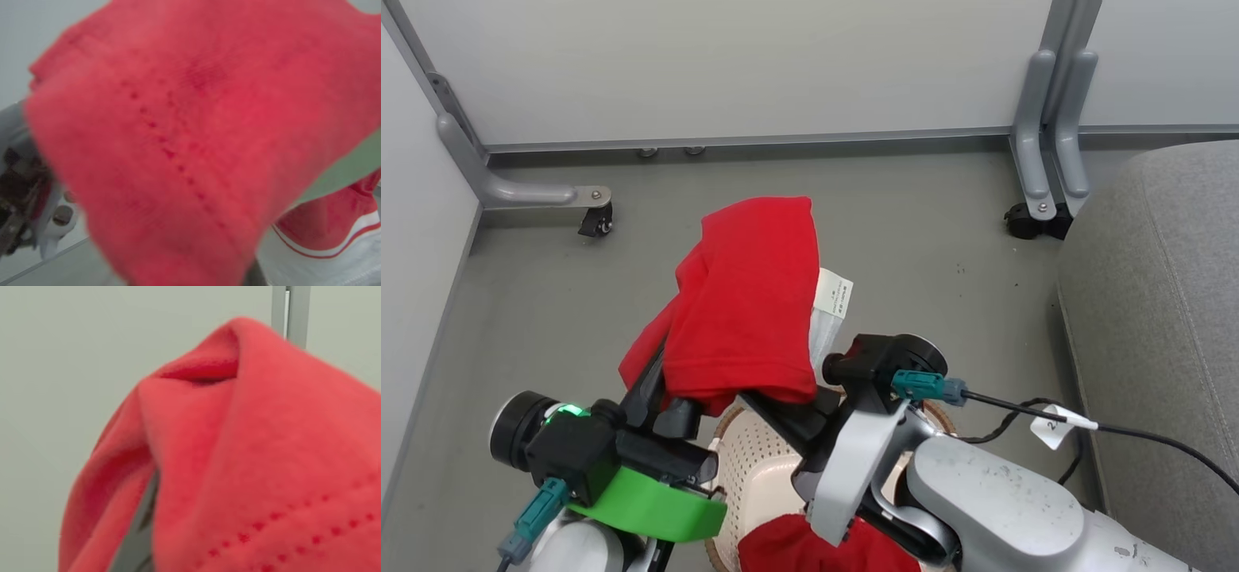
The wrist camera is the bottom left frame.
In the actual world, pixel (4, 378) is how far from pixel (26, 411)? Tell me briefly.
6.2 cm or so.
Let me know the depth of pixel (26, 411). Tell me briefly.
Looks like 75.8 cm.
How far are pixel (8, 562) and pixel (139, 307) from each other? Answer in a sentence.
My estimate is 48.8 cm.
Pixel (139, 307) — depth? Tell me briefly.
Somewhere near 78.8 cm.
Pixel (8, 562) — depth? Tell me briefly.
Looks like 80.5 cm.
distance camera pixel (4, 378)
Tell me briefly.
73.3 cm or so.
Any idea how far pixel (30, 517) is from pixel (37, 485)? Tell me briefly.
Just about 5.8 cm.
